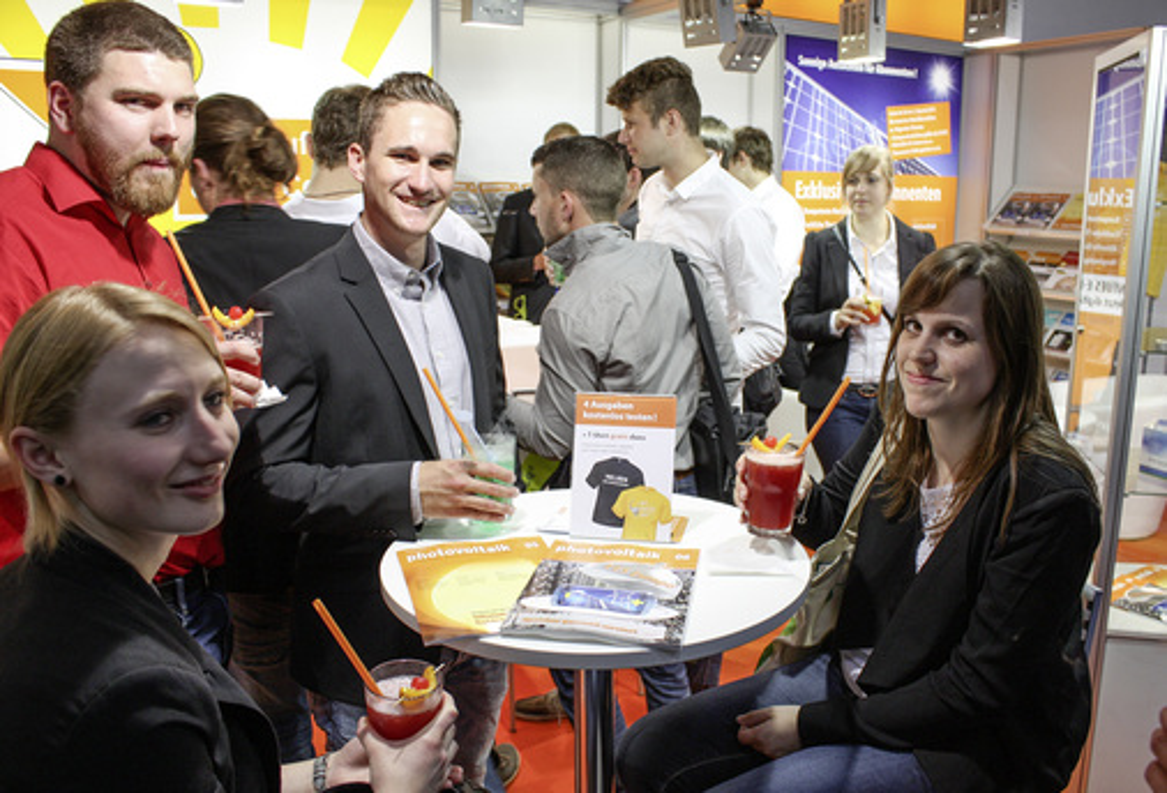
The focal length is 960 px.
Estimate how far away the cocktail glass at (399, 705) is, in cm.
137.4
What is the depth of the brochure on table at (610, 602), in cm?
166.6
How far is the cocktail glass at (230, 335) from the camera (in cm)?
179.8
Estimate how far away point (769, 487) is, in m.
1.916
